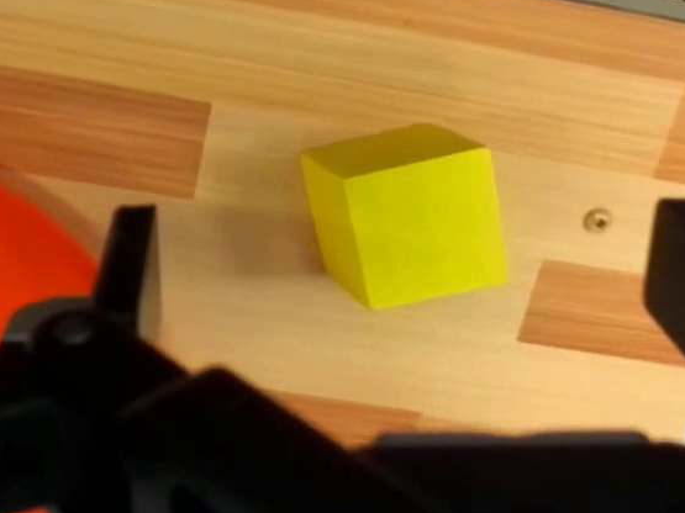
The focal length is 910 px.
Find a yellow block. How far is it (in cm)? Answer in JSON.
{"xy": [399, 185], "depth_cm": 24.2}
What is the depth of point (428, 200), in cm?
24.4
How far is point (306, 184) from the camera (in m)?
0.27
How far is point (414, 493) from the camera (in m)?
0.08
